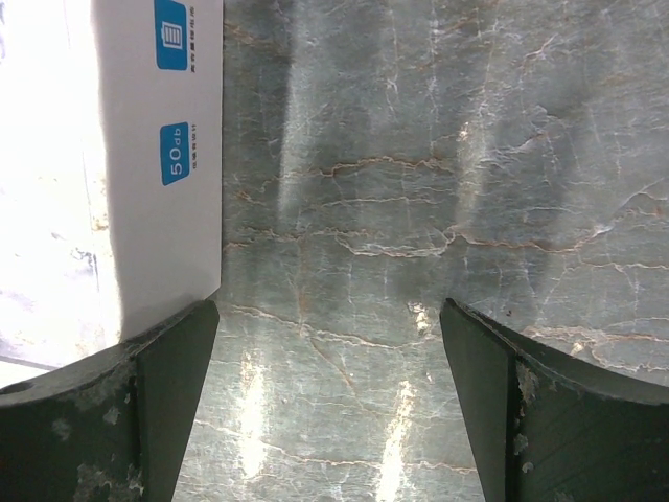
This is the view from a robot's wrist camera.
**How far is the surface at column 295, row 263 from me, looking through this camera (cm)?**
15.6 centimetres

**The surface at column 576, row 84 — depth (cm)?**
11.8 centimetres

**Depth to the surface at column 585, row 129, please. Use cm.**
12.2 centimetres

**How far back from the lens is the surface at column 183, row 24 (cm)?**
11.0 centimetres

**Check which of the surface at column 609, row 480 and the surface at column 409, row 287 is farther from the camera.**
the surface at column 409, row 287

**Give the depth of the surface at column 336, row 185 relative to the camera. Use cm.**
14.2 centimetres

